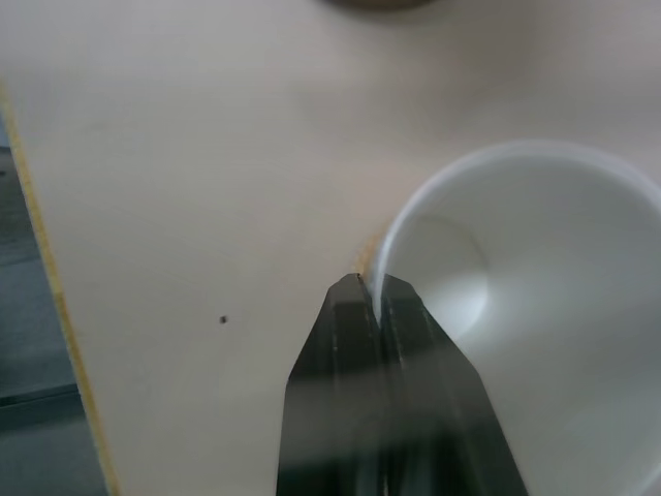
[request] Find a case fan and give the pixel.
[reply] Case fan not visible
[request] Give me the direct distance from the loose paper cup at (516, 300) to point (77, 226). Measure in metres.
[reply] 0.157 metres
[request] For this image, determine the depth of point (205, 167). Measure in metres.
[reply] 0.153 metres
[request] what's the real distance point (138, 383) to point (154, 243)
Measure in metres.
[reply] 0.055 metres
